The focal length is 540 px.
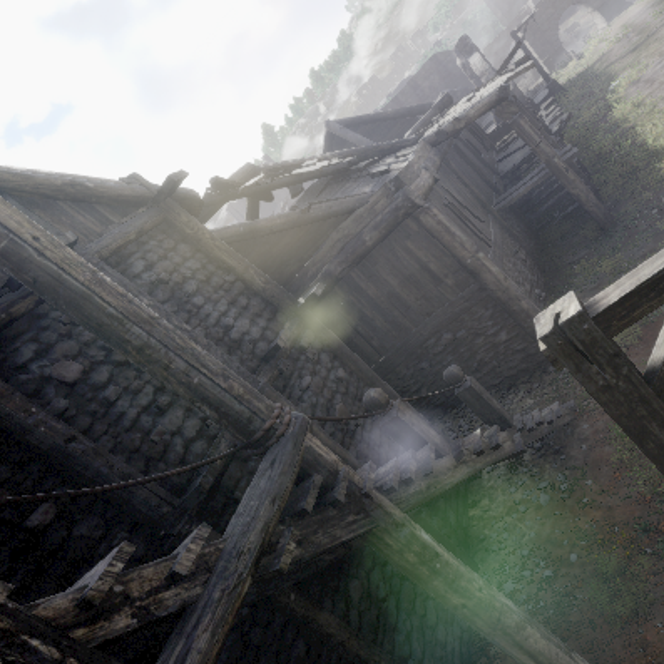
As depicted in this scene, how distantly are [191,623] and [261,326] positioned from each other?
6.27 meters

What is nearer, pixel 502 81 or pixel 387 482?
pixel 387 482

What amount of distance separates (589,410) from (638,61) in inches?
869

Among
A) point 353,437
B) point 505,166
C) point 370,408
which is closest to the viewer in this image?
point 370,408

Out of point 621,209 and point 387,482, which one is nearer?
point 387,482

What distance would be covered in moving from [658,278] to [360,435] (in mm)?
6454

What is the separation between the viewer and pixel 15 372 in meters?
5.71

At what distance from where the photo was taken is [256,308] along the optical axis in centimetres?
919

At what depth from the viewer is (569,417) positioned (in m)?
9.73

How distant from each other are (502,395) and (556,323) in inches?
372

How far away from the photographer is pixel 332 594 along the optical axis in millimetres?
6409

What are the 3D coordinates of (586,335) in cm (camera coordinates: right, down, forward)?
(146, 3, 302)

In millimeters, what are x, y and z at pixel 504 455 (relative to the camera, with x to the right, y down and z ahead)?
(2267, 1637, 6815)

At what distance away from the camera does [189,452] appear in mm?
6431

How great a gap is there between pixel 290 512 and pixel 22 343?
3.80 meters

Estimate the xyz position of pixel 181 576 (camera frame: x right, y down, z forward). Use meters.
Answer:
(-0.85, 1.39, 2.96)

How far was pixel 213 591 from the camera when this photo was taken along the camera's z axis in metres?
3.10

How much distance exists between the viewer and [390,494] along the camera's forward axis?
4.85m

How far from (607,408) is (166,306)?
20.2 feet

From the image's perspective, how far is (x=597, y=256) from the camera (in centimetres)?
1411

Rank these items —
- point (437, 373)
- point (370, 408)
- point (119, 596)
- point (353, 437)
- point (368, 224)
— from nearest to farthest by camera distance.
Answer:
point (119, 596) → point (370, 408) → point (353, 437) → point (368, 224) → point (437, 373)

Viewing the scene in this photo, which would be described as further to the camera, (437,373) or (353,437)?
(437,373)

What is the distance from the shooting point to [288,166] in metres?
15.4
